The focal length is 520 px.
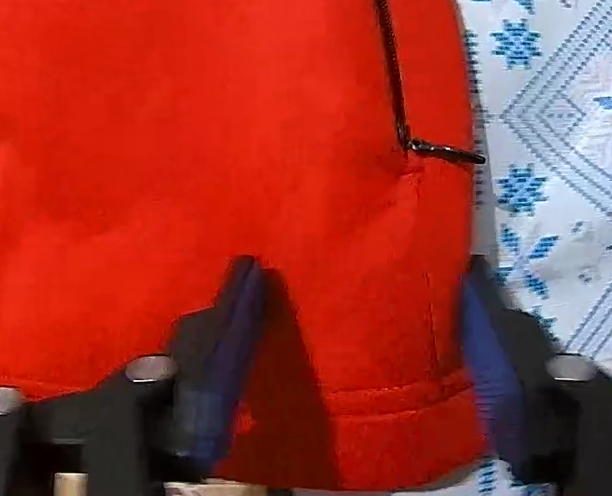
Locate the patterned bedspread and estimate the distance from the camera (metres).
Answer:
[610, 127], 0.099 metres

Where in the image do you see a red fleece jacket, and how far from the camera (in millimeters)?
(169, 111), 142 millimeters

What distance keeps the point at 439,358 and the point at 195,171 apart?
7.9cm

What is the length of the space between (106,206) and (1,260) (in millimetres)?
52

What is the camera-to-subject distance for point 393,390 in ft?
0.359

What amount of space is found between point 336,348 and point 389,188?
0.123 ft

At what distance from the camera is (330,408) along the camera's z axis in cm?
11.5

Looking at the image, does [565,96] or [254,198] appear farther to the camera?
[254,198]

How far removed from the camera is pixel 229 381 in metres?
0.088

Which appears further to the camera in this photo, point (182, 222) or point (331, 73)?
point (182, 222)

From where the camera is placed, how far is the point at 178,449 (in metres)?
0.072

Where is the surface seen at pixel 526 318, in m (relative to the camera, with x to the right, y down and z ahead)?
(0.040, 0.014, 0.088)

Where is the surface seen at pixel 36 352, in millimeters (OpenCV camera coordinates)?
(-86, 37, 147)

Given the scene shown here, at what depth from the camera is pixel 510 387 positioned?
7.6cm

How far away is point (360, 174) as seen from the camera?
0.112 metres

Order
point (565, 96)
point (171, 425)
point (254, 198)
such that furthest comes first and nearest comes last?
point (254, 198) → point (565, 96) → point (171, 425)

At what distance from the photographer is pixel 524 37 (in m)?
0.108

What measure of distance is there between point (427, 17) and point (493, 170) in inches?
1.62

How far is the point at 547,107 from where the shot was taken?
4.15 inches
